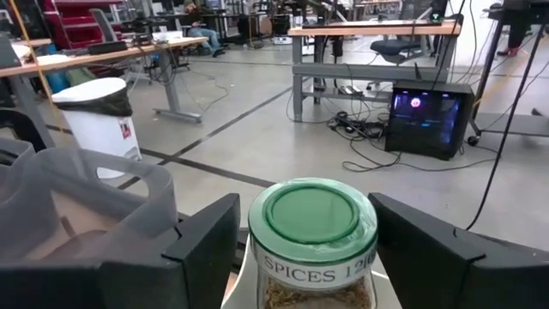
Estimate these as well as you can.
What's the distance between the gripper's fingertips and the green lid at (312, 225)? 23 mm.
